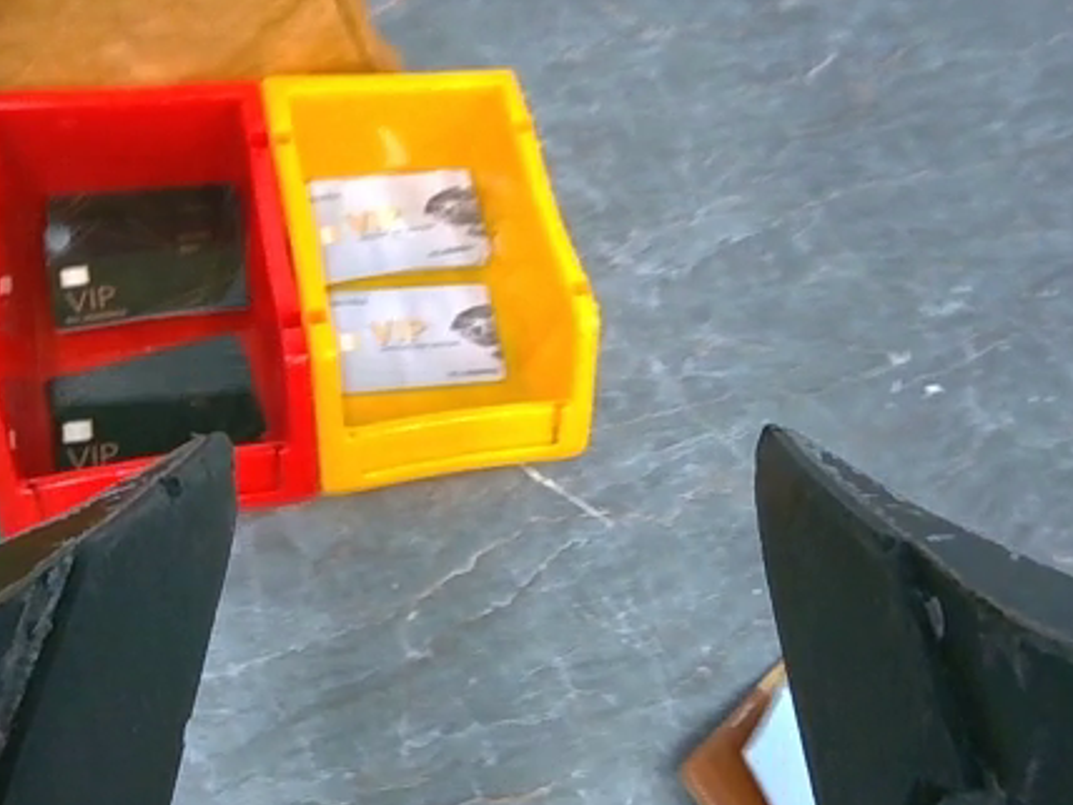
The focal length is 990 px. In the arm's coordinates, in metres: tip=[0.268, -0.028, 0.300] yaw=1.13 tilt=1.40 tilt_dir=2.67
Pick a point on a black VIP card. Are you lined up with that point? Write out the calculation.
Black VIP card: pixel (154, 252)
Going straight down, the gripper lands at: (352, 737)
Error right in the image ≈ -0.109 m
Error up in the image ≈ 0.203 m
Image right, in the arm's axes = (cos(yaw), sin(yaw)) = (cos(1.13), sin(1.13)) = (0.427, 0.904)
Image up, in the arm's axes = (-sin(yaw), cos(yaw)) = (-0.904, 0.427)
Move = error right * image right + error up * image up = -0.109 * (0.427, 0.904) + 0.203 * (-0.904, 0.427) = (-0.230, -0.012) m
Goal = tip + move = (0.268, -0.028) + (-0.230, -0.012) = (0.038, -0.040) m
Distance to move = sqrt((-0.230)^2 + (-0.012)^2) = 0.230 m
Lined up (within 0.02 m)? 0.230 >= 0.02, so no
